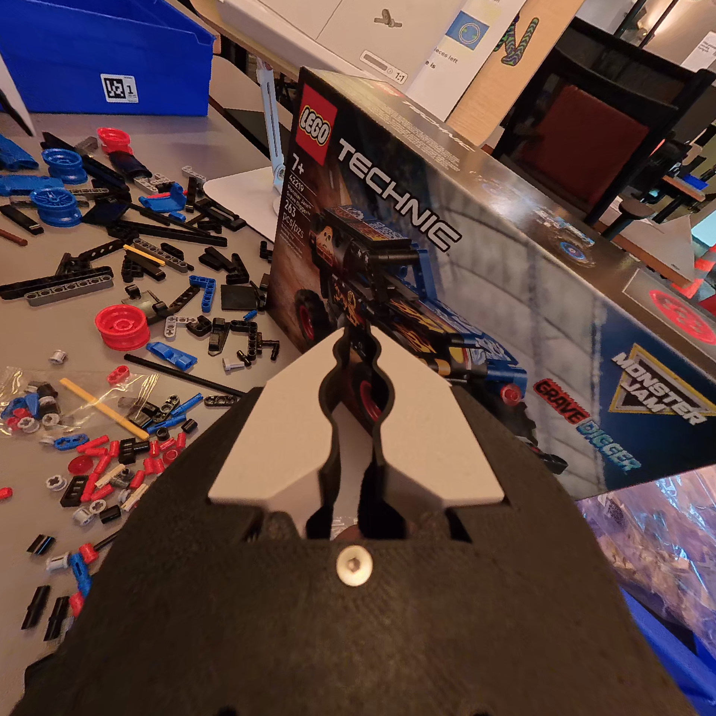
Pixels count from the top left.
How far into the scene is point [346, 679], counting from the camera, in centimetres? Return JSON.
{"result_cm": 3.9}
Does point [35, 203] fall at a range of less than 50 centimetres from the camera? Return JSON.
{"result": true}
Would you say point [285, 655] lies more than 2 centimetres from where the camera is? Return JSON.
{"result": true}
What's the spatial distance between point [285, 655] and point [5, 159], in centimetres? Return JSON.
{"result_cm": 47.9}
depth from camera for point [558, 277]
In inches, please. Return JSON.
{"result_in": 4.7}
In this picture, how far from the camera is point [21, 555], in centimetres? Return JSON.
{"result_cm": 15.4}
